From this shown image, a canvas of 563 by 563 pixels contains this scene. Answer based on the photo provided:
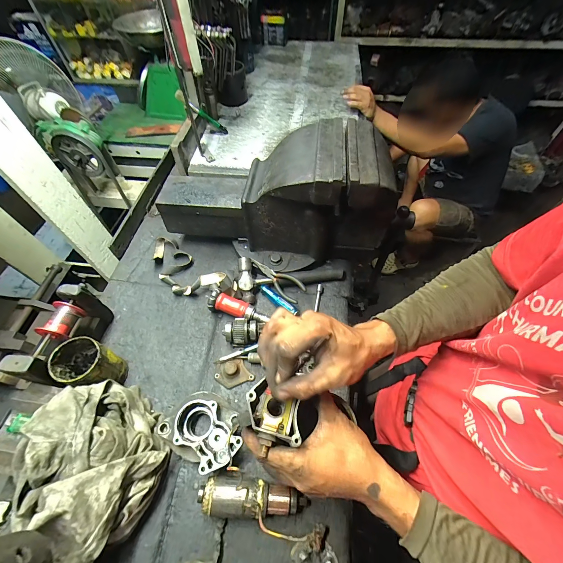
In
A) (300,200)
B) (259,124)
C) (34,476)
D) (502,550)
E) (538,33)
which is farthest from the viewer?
(538,33)

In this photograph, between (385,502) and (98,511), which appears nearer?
(385,502)

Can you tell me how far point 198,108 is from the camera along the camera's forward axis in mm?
920

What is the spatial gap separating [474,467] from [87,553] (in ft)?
1.508

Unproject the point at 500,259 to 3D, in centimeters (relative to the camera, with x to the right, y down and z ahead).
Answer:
(26.2, -2.6, 32.0)

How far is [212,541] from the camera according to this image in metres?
0.410

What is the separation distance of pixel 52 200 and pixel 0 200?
0.324 m

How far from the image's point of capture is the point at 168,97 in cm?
111.5

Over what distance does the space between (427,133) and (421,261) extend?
73.3 cm

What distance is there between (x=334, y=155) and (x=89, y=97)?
1.549 metres

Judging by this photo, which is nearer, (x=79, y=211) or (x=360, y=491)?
(x=360, y=491)

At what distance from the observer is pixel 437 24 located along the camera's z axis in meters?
1.667

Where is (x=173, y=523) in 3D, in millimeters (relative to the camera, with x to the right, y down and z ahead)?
(-168, 377, 418)

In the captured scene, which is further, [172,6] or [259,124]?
[259,124]

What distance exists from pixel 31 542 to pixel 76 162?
2.951ft

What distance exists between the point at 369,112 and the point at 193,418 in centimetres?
116.9

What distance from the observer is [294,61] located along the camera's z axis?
1385mm

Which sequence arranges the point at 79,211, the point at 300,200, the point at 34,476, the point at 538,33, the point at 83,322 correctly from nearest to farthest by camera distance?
the point at 34,476 < the point at 300,200 < the point at 83,322 < the point at 79,211 < the point at 538,33

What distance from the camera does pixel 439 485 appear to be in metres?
0.332

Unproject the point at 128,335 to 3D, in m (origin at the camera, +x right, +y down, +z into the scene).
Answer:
(-0.335, 0.118, 0.586)

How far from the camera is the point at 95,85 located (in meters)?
1.312

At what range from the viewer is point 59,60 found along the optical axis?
1.241m

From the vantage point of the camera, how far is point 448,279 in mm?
351
